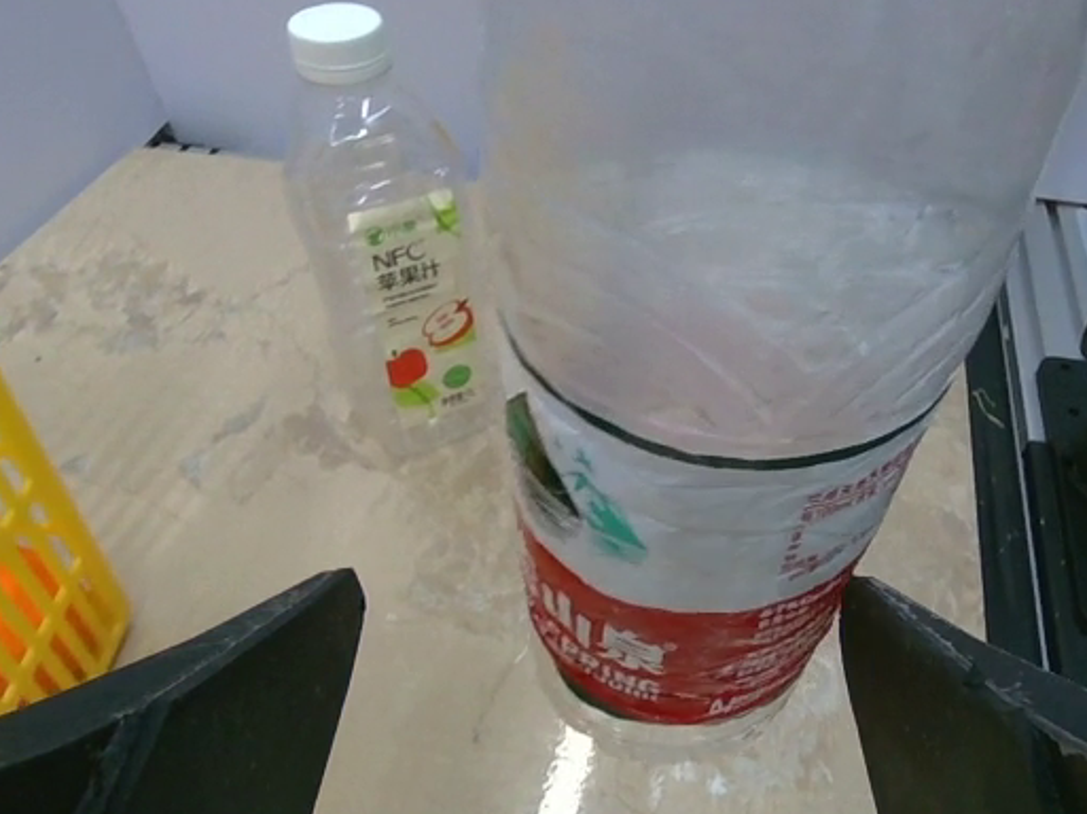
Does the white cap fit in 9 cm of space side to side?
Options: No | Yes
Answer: Yes
